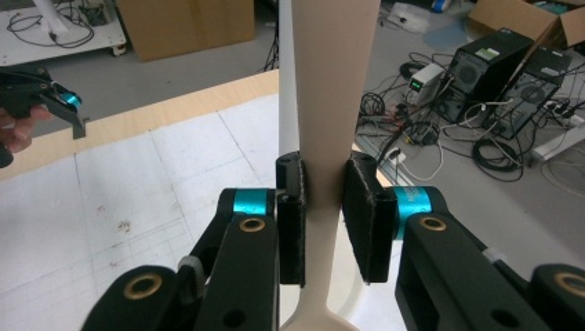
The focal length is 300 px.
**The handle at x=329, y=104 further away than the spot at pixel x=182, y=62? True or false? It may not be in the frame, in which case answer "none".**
false

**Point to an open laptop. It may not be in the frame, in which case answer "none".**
none

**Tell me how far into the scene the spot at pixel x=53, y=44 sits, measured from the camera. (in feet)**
about 5.6 ft

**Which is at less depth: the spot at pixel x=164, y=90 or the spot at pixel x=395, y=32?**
the spot at pixel x=164, y=90

